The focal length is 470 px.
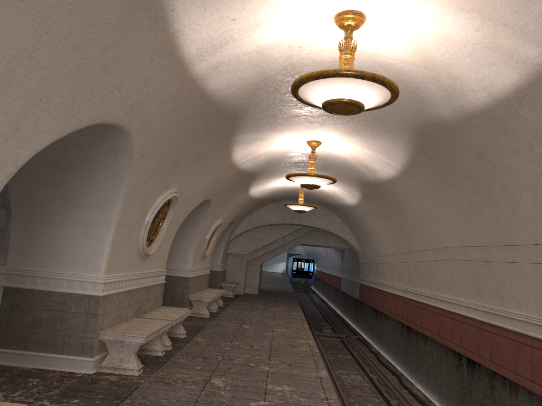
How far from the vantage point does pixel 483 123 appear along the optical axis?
5468 mm

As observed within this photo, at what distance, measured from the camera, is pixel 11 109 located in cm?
324

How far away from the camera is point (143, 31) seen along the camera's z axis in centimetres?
376

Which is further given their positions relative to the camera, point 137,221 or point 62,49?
point 137,221

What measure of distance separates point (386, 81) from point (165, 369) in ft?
15.8

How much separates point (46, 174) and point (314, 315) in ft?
67.7

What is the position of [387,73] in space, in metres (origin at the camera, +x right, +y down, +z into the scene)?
(1.38, -1.54, 5.56)

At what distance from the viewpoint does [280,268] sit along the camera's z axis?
184 ft

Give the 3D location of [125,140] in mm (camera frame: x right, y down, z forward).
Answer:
(-1619, -693, 5231)

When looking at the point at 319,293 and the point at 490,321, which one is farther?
the point at 319,293

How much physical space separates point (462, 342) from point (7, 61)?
26.5ft

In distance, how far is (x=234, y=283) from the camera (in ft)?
61.4

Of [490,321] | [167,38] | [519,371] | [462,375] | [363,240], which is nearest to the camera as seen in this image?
[167,38]

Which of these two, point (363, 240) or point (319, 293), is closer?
point (363, 240)

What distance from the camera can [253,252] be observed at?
66.3 feet

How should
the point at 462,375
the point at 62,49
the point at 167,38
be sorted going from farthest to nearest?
the point at 462,375
the point at 167,38
the point at 62,49

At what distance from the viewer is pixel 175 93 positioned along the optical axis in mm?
5094

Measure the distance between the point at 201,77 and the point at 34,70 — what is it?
2.15 metres

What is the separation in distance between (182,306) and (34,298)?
19.9 ft

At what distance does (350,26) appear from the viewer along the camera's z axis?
443 centimetres

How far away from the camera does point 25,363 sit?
19.6 feet

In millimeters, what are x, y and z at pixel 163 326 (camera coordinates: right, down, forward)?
(-1606, 1850, 6998)

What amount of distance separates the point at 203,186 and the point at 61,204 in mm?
3618
